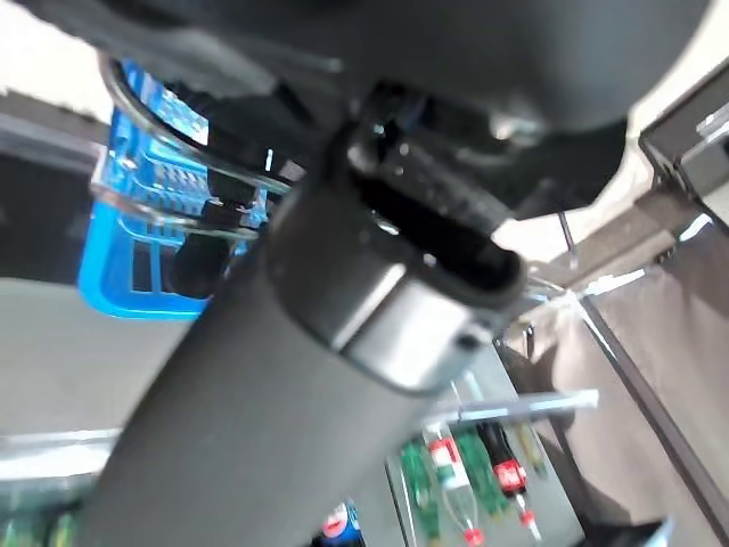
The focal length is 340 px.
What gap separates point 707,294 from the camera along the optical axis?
1.154m

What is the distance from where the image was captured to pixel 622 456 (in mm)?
1270

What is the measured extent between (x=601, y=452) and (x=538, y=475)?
380 millimetres

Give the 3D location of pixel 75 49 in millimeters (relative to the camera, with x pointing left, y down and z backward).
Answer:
(403, -336, -468)

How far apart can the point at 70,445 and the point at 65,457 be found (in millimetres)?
12

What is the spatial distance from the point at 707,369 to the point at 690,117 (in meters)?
0.832

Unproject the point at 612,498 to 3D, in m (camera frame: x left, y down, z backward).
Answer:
(-0.920, 0.773, -1.272)

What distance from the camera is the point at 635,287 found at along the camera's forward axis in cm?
130.8

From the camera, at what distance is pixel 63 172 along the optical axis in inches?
18.54

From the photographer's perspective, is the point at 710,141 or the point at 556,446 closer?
the point at 710,141

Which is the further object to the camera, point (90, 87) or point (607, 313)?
point (607, 313)

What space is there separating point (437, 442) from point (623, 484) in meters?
1.071

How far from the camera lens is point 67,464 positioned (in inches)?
13.20

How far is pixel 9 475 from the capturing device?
1.006ft

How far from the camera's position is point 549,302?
4.599 ft

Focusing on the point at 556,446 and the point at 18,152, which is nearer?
the point at 18,152

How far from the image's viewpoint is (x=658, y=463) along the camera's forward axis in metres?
1.192
